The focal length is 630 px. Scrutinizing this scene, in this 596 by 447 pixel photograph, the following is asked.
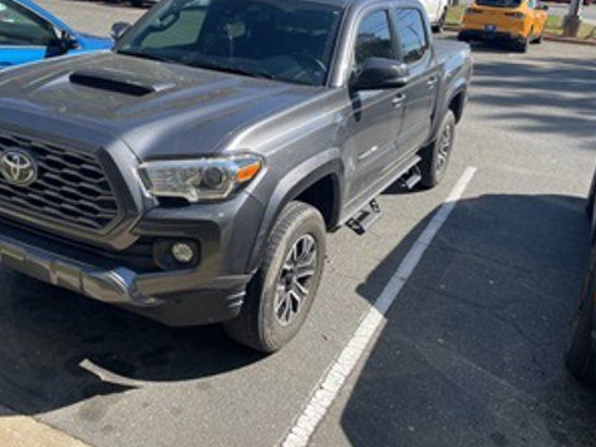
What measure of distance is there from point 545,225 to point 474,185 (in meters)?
1.07

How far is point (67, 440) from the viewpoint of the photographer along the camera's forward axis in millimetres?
2719

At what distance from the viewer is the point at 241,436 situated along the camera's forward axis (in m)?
2.85

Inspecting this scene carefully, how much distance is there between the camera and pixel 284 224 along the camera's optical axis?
3125 mm

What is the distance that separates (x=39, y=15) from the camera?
5.41 meters

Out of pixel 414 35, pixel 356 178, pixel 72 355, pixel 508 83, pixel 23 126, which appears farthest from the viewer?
pixel 508 83

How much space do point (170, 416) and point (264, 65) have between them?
2039 millimetres

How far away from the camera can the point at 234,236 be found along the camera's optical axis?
9.04 feet

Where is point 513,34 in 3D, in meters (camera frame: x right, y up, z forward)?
(5.72, 5.02, 16.79)

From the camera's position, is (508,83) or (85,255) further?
(508,83)

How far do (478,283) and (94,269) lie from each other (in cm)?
281

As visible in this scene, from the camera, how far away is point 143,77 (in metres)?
3.37

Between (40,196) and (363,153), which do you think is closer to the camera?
(40,196)

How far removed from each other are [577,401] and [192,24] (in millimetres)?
3199

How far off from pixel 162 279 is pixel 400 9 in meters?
3.19

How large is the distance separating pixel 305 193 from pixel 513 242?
2392 millimetres

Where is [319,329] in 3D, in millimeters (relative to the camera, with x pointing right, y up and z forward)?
(124, -622, 3749)

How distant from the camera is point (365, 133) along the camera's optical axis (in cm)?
396

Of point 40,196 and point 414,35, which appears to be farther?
point 414,35

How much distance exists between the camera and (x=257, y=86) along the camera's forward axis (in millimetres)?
3474

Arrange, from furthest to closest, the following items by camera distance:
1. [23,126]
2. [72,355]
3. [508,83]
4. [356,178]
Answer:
1. [508,83]
2. [356,178]
3. [72,355]
4. [23,126]

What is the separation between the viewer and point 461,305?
13.7ft

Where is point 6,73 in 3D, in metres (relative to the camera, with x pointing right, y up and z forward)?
(-1.60, 0.82, 3.39)
